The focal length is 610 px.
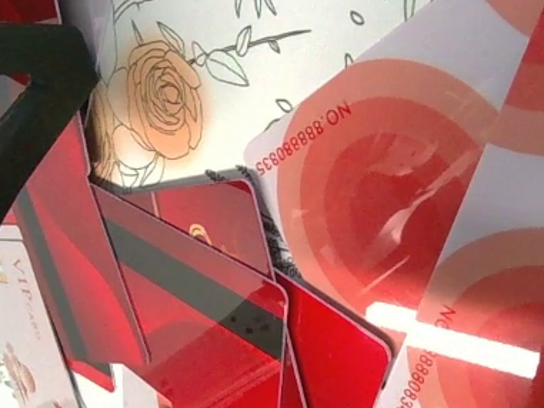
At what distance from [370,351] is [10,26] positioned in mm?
101

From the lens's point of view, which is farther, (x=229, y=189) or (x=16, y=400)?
(x=16, y=400)

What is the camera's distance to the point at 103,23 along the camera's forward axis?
148mm

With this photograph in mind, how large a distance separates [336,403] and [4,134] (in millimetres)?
92

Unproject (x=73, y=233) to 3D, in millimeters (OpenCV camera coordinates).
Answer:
(-58, 9, 185)

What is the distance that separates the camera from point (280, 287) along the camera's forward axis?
13.0 cm

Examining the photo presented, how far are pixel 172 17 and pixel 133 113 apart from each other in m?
0.027

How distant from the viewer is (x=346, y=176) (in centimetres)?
11.1

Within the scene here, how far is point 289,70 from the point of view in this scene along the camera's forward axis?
0.374 feet

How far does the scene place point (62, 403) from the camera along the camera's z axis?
0.227 meters

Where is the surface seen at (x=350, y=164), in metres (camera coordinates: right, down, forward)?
(0.014, -0.007, 0.109)

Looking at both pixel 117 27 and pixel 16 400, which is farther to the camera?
pixel 16 400

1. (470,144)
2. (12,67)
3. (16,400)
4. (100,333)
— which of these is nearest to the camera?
(470,144)

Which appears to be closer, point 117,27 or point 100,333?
point 117,27

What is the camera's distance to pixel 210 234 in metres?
0.141

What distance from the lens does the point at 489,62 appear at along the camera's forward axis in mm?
88

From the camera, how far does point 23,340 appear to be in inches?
9.22

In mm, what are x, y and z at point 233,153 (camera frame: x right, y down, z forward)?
(-8, -10, 130)

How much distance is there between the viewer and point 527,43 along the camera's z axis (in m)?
0.083

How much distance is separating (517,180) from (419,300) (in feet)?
0.094

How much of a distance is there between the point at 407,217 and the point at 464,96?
2.3 cm

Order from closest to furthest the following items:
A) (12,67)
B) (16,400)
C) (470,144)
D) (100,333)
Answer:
(470,144) < (12,67) < (100,333) < (16,400)

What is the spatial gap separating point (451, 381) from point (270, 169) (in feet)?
0.175
